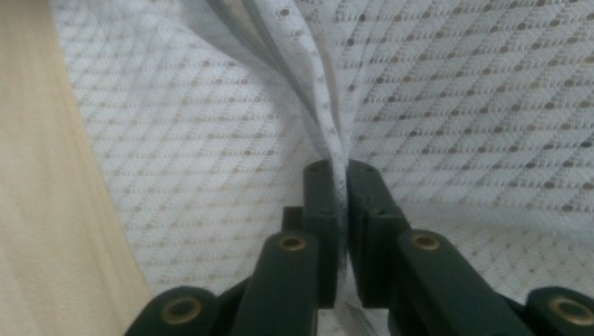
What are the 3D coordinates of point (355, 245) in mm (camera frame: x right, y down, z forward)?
(14, 19, 82)

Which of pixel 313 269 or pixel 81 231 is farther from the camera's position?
pixel 81 231

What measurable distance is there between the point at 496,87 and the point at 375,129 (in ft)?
0.118

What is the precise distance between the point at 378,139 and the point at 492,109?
33mm

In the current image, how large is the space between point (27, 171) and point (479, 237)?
0.147 meters

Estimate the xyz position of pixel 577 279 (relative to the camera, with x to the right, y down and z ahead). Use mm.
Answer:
(80, 32, 93)

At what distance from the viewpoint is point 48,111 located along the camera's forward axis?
0.116 m

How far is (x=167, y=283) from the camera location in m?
0.095

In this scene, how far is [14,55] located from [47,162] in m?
0.042

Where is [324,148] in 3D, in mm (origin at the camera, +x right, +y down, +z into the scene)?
(9, -6, 104)

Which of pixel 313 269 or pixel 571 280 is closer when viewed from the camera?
pixel 313 269

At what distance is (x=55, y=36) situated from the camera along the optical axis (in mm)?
108

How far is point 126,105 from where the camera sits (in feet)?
0.344

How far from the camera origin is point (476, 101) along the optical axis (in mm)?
96

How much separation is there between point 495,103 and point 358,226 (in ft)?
0.181

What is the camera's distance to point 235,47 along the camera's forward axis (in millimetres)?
115

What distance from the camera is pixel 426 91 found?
0.325 ft

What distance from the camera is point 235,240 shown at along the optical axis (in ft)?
0.329

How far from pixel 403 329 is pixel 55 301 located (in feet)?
0.349

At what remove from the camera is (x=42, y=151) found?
116mm
